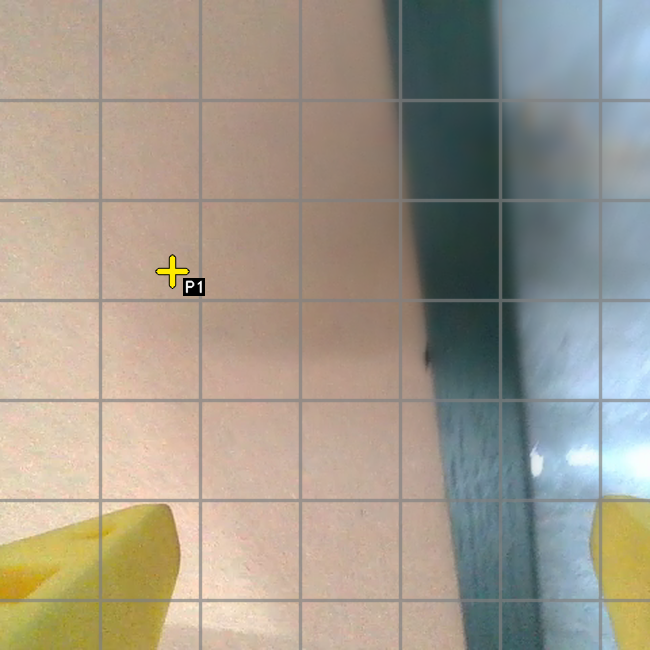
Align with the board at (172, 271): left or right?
Going by the photo, left.
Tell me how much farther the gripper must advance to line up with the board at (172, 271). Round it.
Approximately 7 centimetres.
